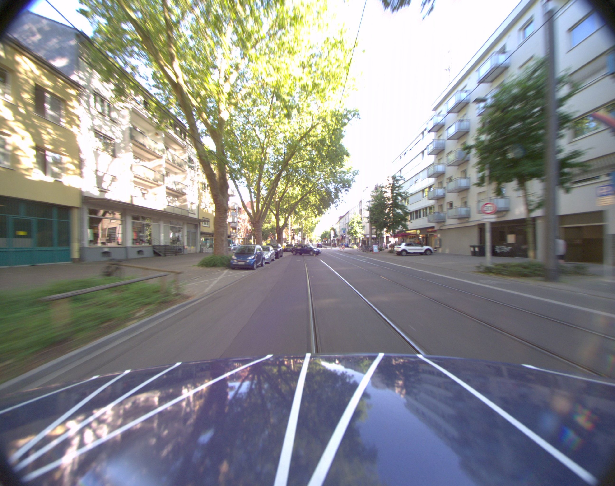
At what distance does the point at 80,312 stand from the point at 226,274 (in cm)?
723

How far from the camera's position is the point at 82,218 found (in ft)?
50.9

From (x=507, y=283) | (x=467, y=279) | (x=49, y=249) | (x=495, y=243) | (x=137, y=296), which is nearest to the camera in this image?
(x=137, y=296)

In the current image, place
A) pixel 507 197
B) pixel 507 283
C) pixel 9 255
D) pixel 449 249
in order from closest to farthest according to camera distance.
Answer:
pixel 507 283 → pixel 9 255 → pixel 507 197 → pixel 449 249

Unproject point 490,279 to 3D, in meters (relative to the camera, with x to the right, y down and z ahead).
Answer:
(8.10, 1.53, 9.62)

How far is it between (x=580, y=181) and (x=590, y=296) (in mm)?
13002

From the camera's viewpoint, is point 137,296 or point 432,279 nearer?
point 137,296

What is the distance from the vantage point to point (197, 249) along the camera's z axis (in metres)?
31.0

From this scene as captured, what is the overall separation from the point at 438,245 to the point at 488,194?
8883mm

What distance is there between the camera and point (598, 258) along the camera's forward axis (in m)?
13.9

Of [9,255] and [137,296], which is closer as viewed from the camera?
[137,296]

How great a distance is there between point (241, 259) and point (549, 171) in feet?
46.5

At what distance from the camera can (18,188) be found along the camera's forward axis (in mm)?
12094

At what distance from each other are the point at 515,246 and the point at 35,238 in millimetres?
32678

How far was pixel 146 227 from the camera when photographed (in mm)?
22403

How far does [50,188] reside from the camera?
1358 cm

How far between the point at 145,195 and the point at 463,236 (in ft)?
110

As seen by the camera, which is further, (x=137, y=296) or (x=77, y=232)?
(x=77, y=232)

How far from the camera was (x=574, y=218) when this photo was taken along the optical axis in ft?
42.5

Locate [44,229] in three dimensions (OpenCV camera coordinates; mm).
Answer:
(-18837, -1112, 15424)

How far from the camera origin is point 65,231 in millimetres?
14981

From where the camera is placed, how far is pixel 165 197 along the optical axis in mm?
25957

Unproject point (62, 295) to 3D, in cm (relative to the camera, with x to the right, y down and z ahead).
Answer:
(-583, 118, 511)
